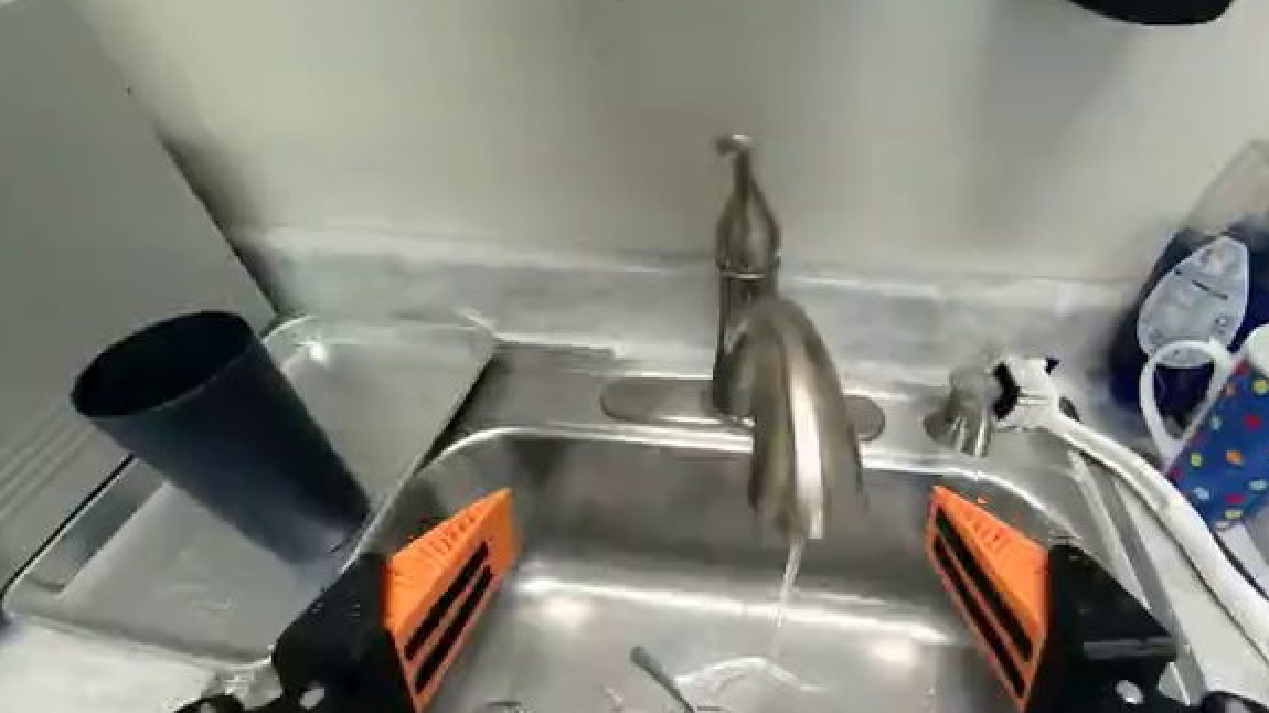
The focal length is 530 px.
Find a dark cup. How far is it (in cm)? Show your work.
Pixel: (221, 435)
Edges: (188, 493), (279, 371)
Size in pixels = √((279 − 188)² + (493 − 371)²) = 152 px
True size ≈ 8.5 cm
Depth = focal length × true size / size in pixels = 530 × 8.5 / 152 = 29.6 cm
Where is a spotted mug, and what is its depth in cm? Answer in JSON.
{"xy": [1267, 435], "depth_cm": 33.3}
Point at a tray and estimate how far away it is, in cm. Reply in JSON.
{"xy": [411, 387], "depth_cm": 51.0}
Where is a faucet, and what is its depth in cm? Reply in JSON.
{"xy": [804, 416], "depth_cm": 22.2}
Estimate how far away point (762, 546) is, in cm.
53.4
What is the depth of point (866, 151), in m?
0.426
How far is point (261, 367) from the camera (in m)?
0.304
